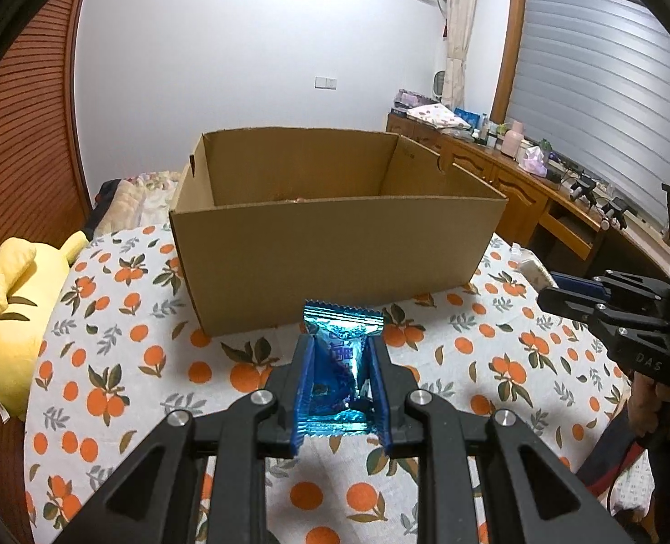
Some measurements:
> Would you say point [189, 337] or point [564, 303] is farther from the camera?
point [189, 337]
> Would you say point [269, 183] or point [454, 378] is farther from the camera?
point [269, 183]
> Would you say point [542, 292] or point [153, 361] is farther from the camera?
point [153, 361]
